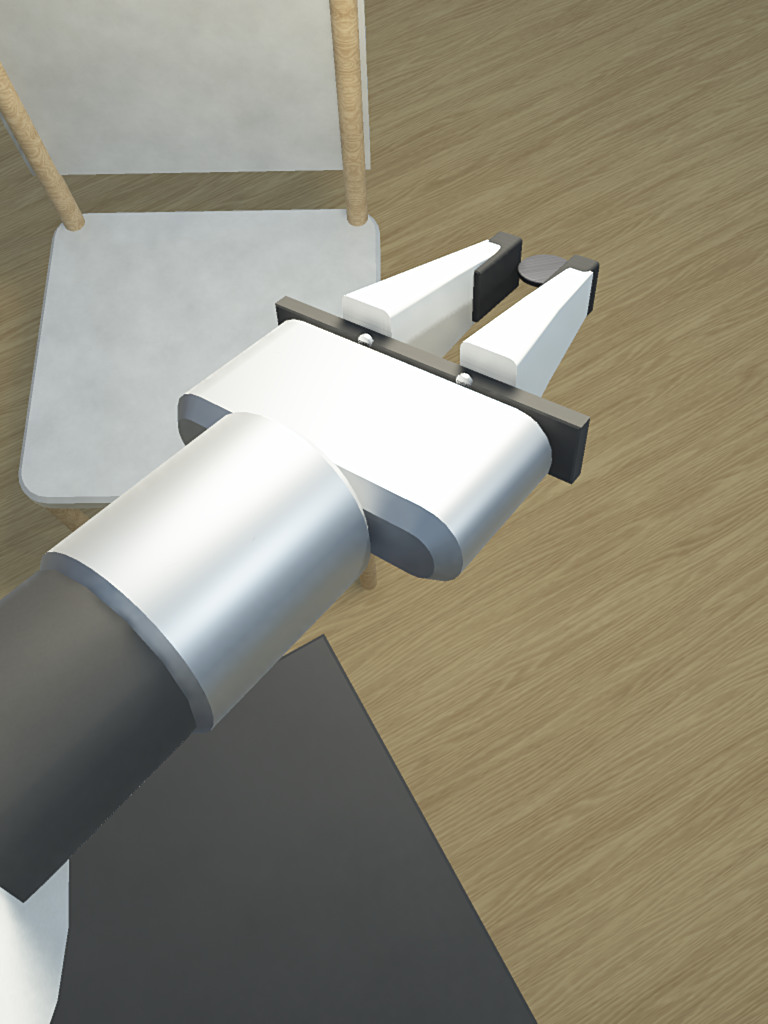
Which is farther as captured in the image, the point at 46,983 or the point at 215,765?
the point at 215,765

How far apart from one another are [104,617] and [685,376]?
156.2 cm

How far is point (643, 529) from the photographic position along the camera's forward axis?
148.4cm

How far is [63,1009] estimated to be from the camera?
1.541ft

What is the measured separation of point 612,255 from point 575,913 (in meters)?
1.173

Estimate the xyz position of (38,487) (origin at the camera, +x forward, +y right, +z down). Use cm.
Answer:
(102.9, -41.2, -2.9)

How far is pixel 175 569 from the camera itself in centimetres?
17.4

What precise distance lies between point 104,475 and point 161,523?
90.2 centimetres

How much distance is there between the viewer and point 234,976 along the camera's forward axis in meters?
0.474

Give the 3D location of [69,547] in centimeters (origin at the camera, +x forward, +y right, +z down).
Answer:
(17.8, -6.5, 0.7)

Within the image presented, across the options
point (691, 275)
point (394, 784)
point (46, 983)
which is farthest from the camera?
point (691, 275)

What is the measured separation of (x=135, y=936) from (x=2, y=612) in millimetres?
386

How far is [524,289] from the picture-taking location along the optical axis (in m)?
1.649

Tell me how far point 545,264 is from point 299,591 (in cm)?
16.1

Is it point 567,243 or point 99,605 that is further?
point 567,243

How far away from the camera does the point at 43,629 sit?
0.164 meters

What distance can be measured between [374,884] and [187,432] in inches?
13.63

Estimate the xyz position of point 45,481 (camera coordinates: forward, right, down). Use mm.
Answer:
(1031, -405, -36)

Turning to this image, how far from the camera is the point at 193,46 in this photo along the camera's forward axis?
895 millimetres

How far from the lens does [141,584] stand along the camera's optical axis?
0.170m

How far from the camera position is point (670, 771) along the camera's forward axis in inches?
53.10

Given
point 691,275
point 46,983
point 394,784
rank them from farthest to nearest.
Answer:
point 691,275, point 394,784, point 46,983

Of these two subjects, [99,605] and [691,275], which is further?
[691,275]
